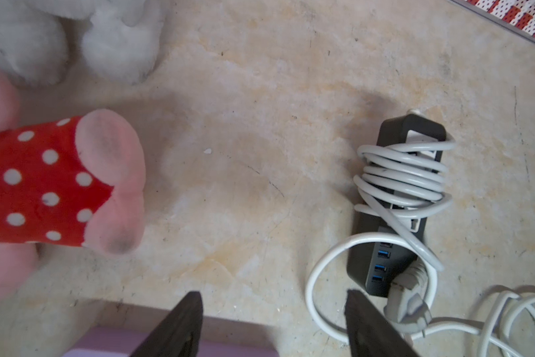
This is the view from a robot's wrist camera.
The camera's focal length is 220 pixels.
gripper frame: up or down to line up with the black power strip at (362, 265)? down
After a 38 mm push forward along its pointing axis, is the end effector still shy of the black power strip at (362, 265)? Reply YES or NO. YES
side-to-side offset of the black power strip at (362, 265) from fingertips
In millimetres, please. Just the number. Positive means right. 84
